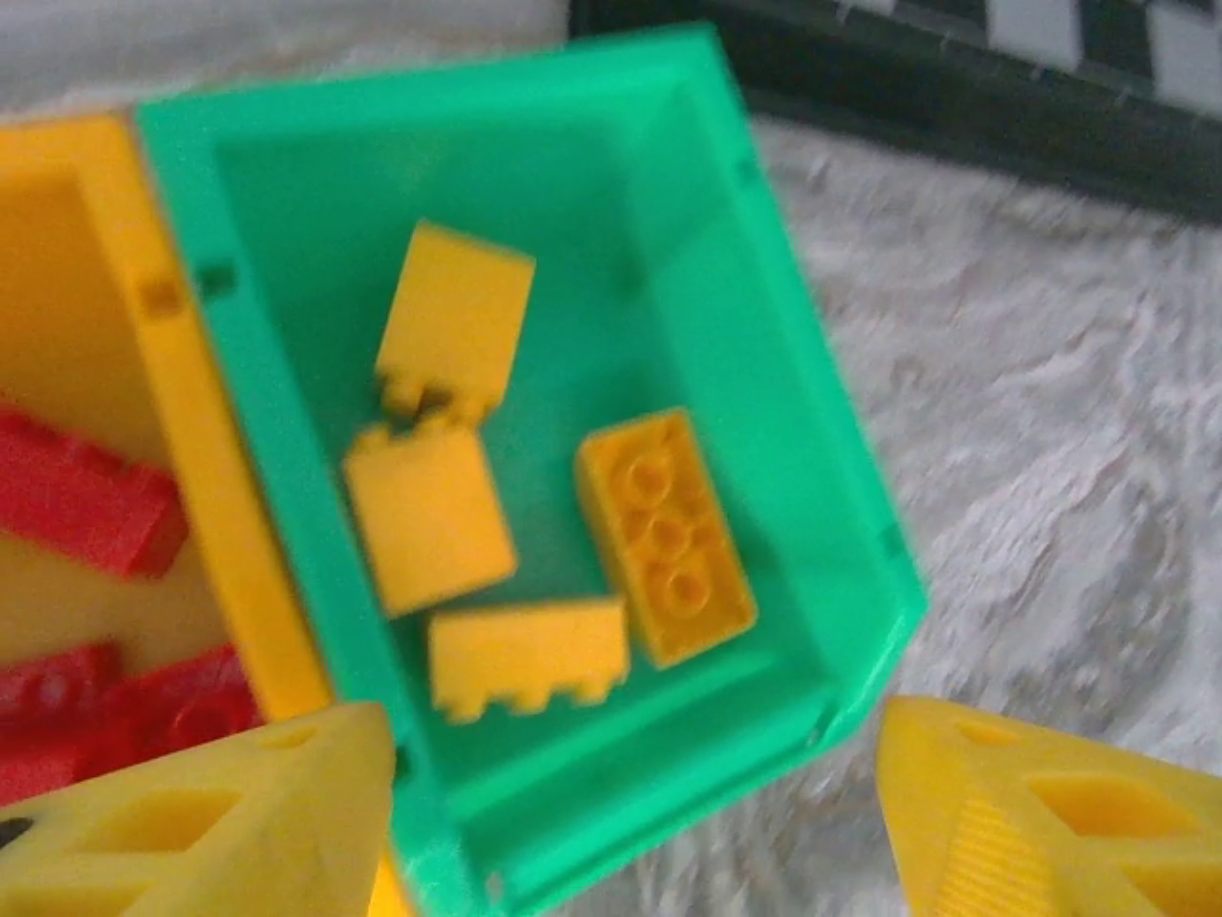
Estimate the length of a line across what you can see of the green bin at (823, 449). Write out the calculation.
True size ~ 18.2 cm
Edge pixels: (417, 71), (696, 819)
Size in the image = sqrt((696 - 417)**2 + (819 - 71)**2) = 798 px
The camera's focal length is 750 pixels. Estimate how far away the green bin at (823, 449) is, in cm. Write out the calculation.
Distance = focal length * true size / size in the image = 750 * 18.2 / 798 = 17.1 cm
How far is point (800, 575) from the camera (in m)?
0.194
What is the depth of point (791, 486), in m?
0.184
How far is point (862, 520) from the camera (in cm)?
16.6
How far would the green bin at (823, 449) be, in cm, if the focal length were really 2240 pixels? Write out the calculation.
Distance = focal length * true size / size in the image = 2240 * 18.2 / 798 = 51.1 cm
